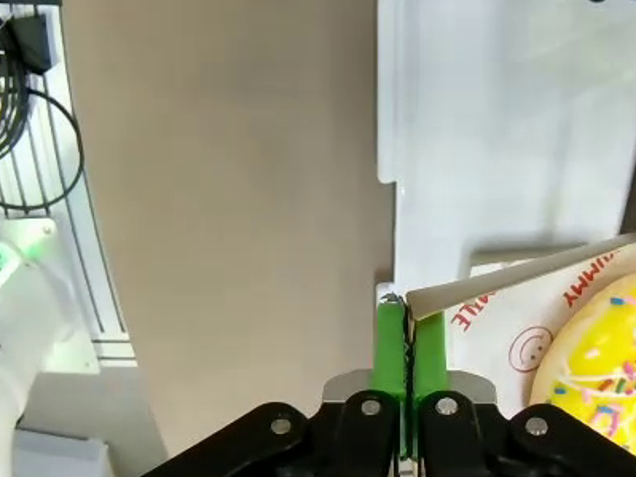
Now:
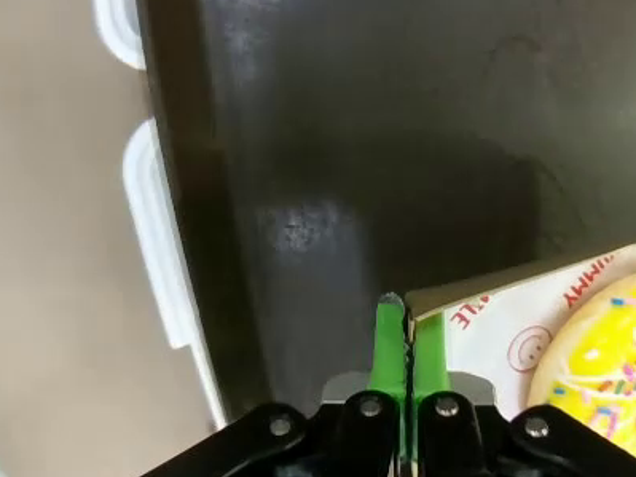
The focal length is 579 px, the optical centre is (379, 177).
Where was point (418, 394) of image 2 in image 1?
on the gripper
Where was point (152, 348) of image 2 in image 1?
[342, 182]
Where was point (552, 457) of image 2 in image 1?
on the gripper
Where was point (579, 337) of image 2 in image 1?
moved
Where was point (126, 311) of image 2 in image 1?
[327, 140]
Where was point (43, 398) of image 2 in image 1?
[202, 227]
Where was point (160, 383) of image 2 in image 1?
[338, 221]
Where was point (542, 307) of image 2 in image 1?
moved
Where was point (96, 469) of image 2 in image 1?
[235, 312]
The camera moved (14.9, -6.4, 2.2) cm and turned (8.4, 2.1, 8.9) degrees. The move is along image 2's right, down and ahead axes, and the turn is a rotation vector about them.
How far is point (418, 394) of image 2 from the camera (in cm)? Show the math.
Same point in image 1: it moves with the camera, so can't triangulate
Depth by eye ≈ 11.0 cm
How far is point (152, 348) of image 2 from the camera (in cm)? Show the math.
Same point in image 1: (342, 182)
Lens distortion: too large to triangulate
Depth by eye ≈ 44.3 cm
